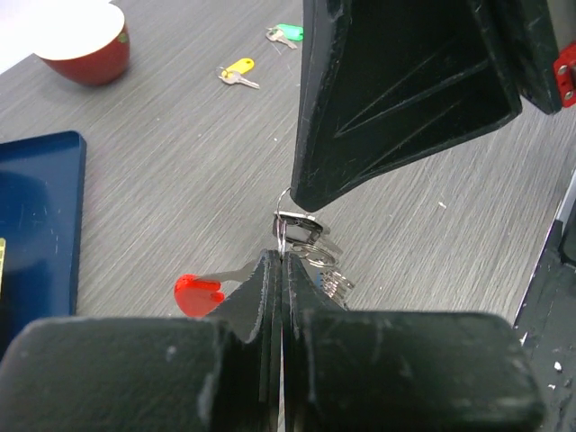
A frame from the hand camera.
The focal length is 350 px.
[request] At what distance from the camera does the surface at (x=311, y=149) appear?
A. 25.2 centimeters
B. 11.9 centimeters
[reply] B
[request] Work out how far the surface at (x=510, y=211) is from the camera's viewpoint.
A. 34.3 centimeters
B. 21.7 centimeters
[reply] A
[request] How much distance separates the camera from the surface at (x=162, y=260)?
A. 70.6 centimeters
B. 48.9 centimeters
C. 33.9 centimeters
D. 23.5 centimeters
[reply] C
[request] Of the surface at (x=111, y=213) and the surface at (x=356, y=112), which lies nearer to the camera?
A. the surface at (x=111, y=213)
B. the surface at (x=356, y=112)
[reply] B
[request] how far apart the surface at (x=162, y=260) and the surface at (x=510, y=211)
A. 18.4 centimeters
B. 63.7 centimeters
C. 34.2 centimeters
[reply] C
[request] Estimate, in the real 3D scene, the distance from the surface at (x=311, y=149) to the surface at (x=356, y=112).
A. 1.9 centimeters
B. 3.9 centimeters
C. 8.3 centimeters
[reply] A
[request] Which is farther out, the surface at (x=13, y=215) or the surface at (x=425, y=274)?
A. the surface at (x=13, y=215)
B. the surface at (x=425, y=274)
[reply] A
